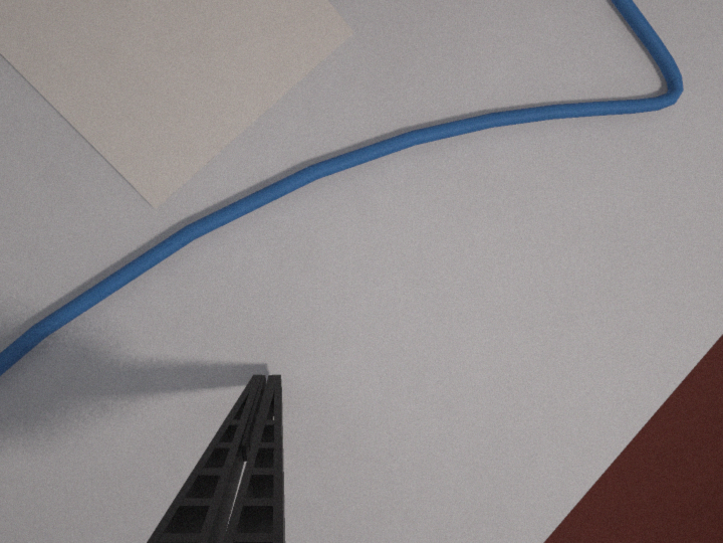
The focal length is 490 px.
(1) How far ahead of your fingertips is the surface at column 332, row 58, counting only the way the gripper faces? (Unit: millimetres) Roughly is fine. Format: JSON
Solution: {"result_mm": 44}
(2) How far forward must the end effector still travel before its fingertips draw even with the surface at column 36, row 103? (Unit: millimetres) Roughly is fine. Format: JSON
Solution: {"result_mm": 20}
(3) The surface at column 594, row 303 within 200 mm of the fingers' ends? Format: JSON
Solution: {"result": true}
